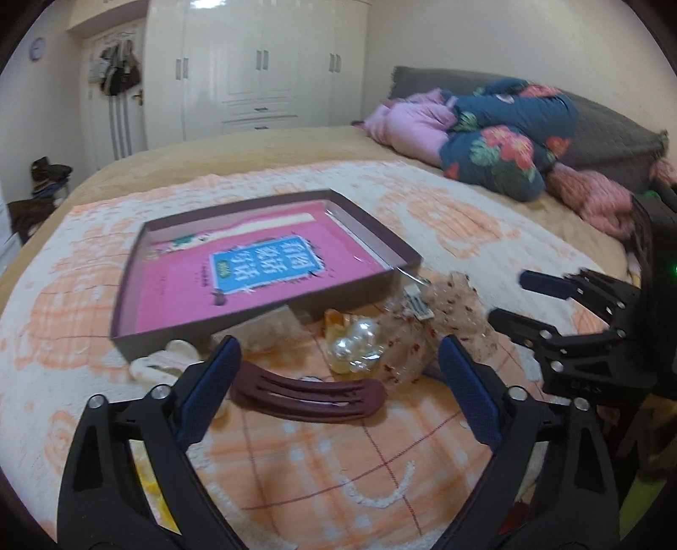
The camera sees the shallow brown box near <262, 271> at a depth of 28.0 centimeters.
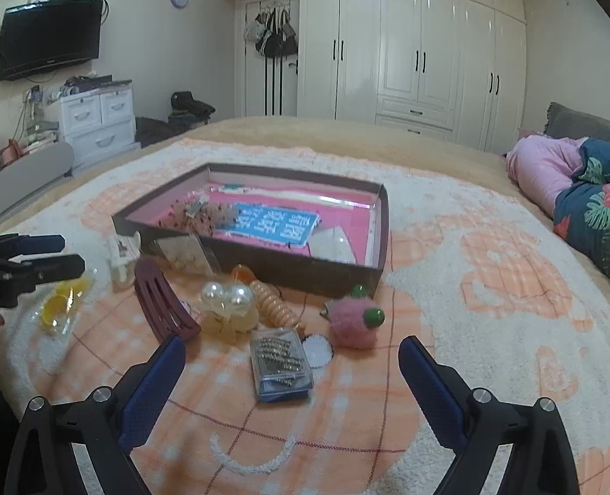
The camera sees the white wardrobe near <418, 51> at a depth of 191.1 centimeters.
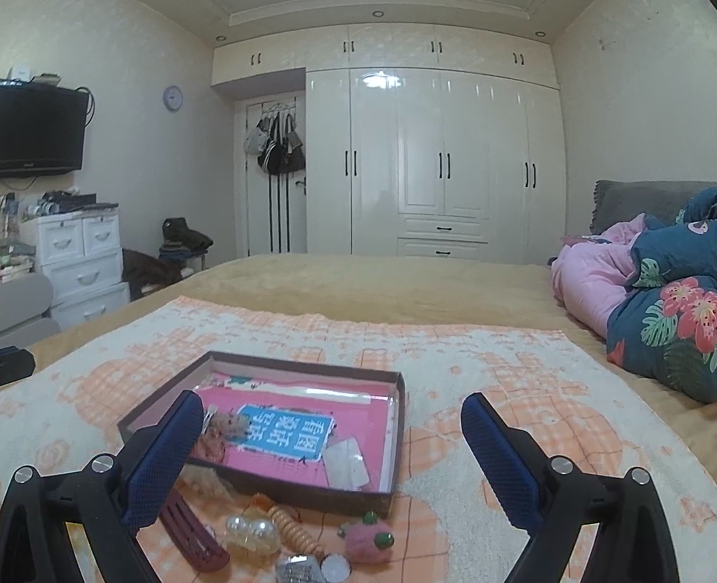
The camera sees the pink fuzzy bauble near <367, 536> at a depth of 19.3 centimeters.
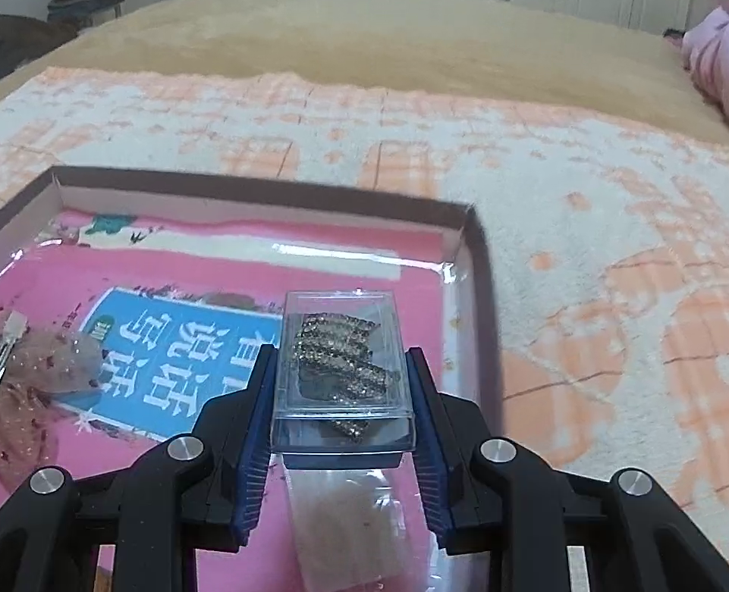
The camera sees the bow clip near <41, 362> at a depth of 17.3 centimeters.
